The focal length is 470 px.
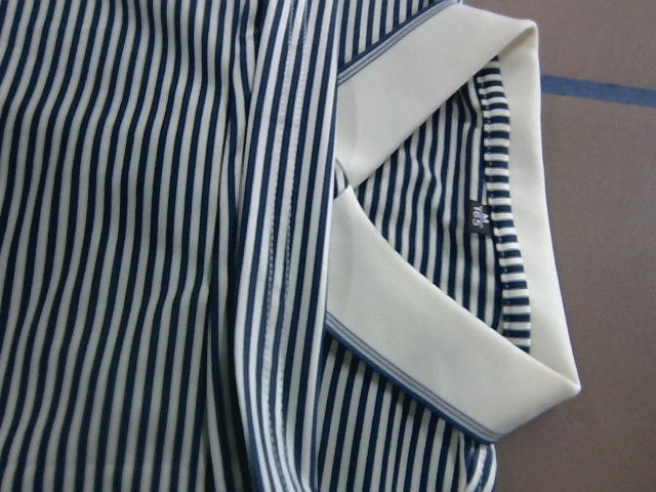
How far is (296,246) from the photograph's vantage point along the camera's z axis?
186mm

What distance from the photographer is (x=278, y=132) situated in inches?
7.61

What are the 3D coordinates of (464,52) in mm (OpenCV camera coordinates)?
(63, -89, 219)

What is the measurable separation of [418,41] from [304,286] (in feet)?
0.413

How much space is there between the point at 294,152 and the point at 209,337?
80 mm

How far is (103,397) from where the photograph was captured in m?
0.168

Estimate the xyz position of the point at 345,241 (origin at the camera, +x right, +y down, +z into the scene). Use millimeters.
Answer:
(7, -1, 191)

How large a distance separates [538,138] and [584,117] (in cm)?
3.7

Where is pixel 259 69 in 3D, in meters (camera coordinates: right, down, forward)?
(-0.029, -0.073, 0.198)

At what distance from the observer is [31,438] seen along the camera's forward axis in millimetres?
162

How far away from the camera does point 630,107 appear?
0.240 meters

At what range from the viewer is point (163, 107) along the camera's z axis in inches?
7.58

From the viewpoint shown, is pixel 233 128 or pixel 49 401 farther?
pixel 233 128

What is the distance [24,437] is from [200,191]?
0.106 m

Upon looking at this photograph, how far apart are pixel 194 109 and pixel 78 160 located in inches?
1.91

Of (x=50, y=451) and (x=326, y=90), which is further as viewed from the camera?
(x=326, y=90)

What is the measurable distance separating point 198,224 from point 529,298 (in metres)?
0.138

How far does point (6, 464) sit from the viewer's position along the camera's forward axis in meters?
0.159

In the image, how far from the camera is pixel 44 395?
16.5 cm

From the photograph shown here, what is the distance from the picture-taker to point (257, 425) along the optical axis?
164mm
